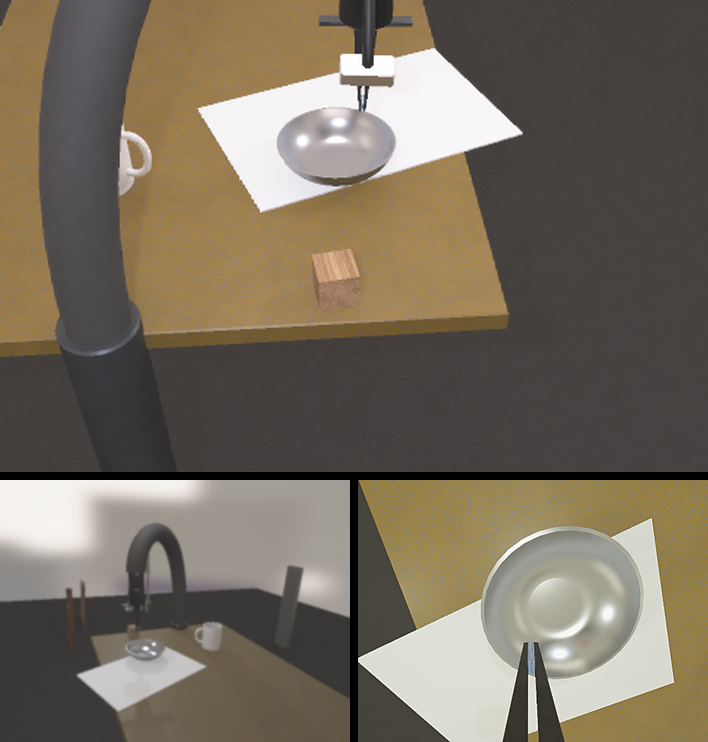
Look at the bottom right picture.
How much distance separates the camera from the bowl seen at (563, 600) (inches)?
about 7.1 inches
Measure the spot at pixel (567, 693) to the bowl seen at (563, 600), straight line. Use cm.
about 15.7 centimetres
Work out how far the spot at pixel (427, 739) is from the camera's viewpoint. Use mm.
about 1599 millimetres
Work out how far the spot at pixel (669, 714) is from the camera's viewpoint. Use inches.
about 11.1 inches
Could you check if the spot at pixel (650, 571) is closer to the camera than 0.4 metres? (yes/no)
yes
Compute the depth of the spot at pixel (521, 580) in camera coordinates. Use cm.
about 16.4 centimetres
